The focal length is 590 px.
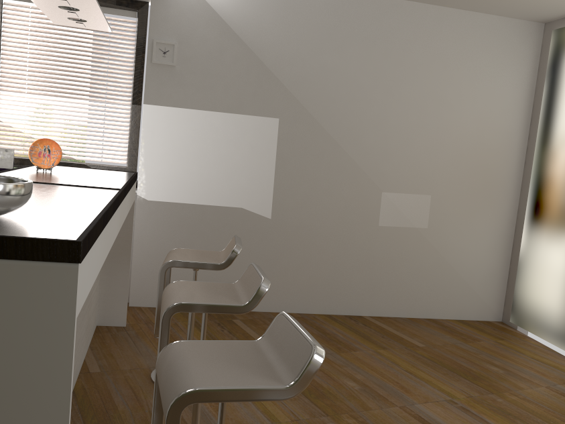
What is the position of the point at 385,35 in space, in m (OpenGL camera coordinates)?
(0.87, 1.49, -5.03)

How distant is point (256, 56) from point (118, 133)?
4.30ft

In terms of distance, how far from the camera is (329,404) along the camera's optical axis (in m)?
3.35

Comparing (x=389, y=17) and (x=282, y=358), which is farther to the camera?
(x=389, y=17)

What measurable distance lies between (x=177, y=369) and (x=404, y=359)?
2.83 metres

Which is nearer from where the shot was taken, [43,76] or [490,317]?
[43,76]

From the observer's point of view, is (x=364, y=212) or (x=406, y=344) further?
(x=364, y=212)

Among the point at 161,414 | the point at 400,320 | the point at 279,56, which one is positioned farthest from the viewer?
the point at 400,320

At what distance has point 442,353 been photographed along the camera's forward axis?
446 centimetres

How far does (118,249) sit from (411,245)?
254 centimetres

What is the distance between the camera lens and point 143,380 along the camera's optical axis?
3441 millimetres

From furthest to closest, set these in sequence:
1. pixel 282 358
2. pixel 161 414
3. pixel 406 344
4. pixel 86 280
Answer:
pixel 406 344 → pixel 161 414 → pixel 282 358 → pixel 86 280

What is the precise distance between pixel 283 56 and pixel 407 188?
61.6 inches

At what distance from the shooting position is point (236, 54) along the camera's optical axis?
4817 mm

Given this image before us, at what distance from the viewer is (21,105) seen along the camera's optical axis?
483cm

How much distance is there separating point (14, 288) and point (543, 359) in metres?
4.22

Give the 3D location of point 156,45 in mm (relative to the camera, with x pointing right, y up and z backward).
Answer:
(-983, 1295, -4674)

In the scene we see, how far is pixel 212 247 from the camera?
4969 mm

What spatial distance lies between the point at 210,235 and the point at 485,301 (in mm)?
2648

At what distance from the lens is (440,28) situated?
5.12 m

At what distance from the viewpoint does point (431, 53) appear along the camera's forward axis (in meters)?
5.13

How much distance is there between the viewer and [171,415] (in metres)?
1.57

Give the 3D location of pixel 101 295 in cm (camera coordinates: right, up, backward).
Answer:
(-131, -60, -431)
